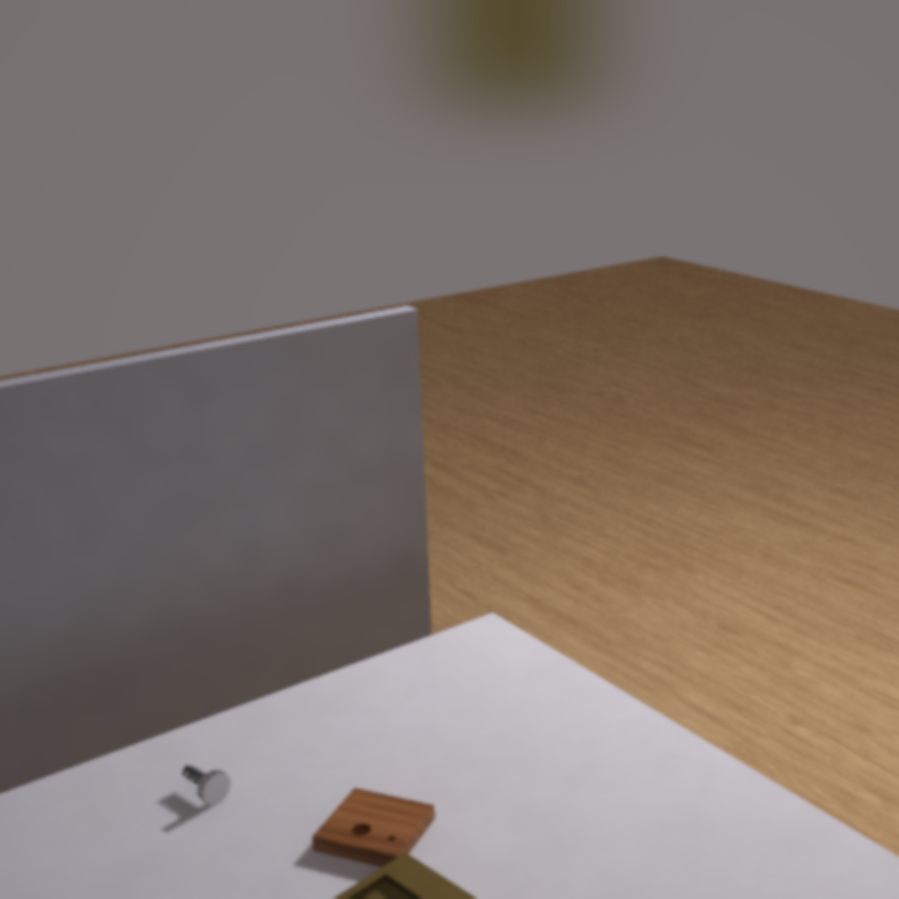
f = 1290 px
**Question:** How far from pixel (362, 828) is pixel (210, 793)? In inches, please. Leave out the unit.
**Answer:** 5.5

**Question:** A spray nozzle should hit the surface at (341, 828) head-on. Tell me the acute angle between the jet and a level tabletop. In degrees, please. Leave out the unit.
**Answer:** 89

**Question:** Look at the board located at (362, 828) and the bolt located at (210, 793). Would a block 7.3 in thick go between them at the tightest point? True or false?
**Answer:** False.

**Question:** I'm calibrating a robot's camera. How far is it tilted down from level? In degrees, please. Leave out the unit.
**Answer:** 20

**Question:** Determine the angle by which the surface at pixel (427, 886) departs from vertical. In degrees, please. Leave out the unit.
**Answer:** 89

